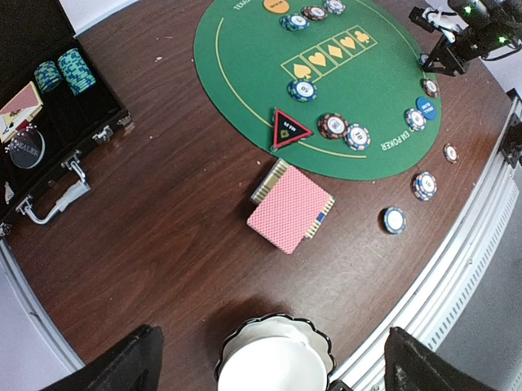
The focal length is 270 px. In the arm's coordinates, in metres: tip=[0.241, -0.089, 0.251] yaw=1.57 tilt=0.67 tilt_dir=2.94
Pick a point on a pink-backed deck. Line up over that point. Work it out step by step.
Pink-backed deck: at (291, 208)
Spot straight below the gripper: (239, 289)
Error right in the image ≈ 0.058 m
Error up in the image ≈ 0.097 m
Image right, in the arm's axes = (cos(yaw), sin(yaw)) = (cos(1.57), sin(1.57)) = (0.001, 1.000)
Image up, in the arm's axes = (-sin(yaw), cos(yaw)) = (-1.000, 0.001)
Move = error right * image right + error up * image up = 0.058 * (0.001, 1.000) + 0.097 * (-1.000, 0.001) = (-0.097, 0.058) m
New position = tip + move = (0.241, -0.089) + (-0.097, 0.058) = (0.144, -0.031) m
Length of the move = sqrt((-0.097)^2 + 0.058^2) = 0.113 m
Lined up before the move (within 0.02 m)? 0.113 >= 0.02, so no
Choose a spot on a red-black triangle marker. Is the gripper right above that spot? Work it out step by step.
Red-black triangle marker: at (291, 129)
Spot straight below the gripper: (239, 289)
Error right in the image ≈ 0.065 m
Error up in the image ≈ 0.212 m
Image right, in the arm's axes = (cos(yaw), sin(yaw)) = (cos(1.57), sin(1.57)) = (0.001, 1.000)
Image up, in the arm's axes = (-sin(yaw), cos(yaw)) = (-1.000, 0.001)
Move = error right * image right + error up * image up = 0.065 * (0.001, 1.000) + 0.212 * (-1.000, 0.001) = (-0.212, 0.065) m
New position = tip + move = (0.241, -0.089) + (-0.212, 0.065) = (0.029, -0.024) m
Length of the move = sqrt((-0.212)^2 + 0.065^2) = 0.222 m
Lined up (within 0.02 m)? 0.222 >= 0.02, so no
